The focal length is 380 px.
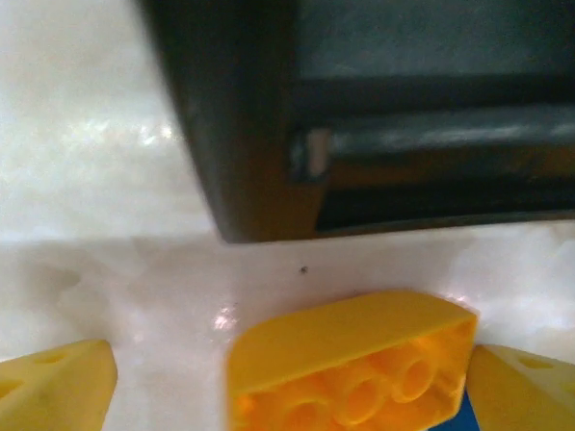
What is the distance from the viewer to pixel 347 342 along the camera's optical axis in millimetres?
82

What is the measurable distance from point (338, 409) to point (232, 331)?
36 mm

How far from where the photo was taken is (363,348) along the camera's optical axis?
0.08m

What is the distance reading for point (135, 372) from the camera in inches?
4.04

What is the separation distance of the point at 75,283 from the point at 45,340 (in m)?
0.02

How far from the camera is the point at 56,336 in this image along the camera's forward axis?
3.82 inches

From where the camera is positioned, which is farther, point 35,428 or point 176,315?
point 176,315

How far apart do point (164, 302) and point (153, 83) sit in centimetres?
5.3

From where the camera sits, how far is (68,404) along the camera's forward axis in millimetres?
75

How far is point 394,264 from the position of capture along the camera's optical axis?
0.10m

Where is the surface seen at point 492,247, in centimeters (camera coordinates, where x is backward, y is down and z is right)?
(-10.3, 0.9, 5.6)

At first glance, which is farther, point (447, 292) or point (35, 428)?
point (447, 292)

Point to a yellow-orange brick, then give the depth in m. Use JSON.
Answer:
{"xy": [348, 369], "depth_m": 0.080}

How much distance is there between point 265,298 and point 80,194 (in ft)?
0.17

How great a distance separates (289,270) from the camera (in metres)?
0.10

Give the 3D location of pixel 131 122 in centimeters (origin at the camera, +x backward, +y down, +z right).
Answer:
(-8.4, -2.1, -3.4)

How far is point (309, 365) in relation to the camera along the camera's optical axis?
7.6 centimetres
